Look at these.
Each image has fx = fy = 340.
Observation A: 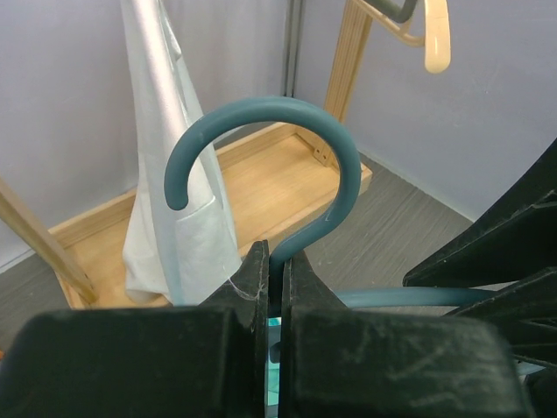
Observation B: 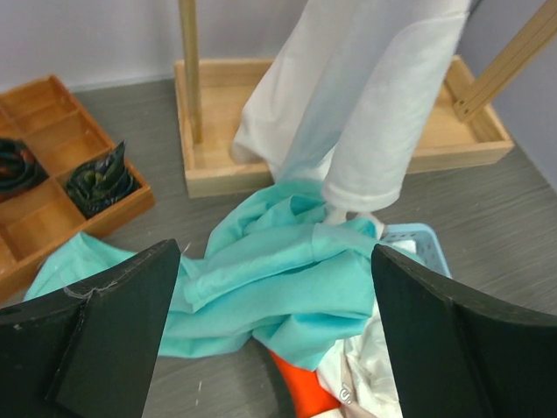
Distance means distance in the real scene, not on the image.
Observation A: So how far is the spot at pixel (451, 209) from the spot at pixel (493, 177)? roughly 9.7 cm
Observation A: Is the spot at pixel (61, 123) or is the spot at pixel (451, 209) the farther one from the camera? It's the spot at pixel (451, 209).
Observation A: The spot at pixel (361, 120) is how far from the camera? The spot at pixel (361, 120) sits about 81.8 cm away.
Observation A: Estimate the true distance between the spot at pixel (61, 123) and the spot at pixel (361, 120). Around 61.3 cm.
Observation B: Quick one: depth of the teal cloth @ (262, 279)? It's roughly 33.5 cm from the lens.
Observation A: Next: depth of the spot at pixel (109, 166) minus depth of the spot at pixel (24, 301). I'd say 10.6 cm.
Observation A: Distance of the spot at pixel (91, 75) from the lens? Somewhere near 53.0 cm.
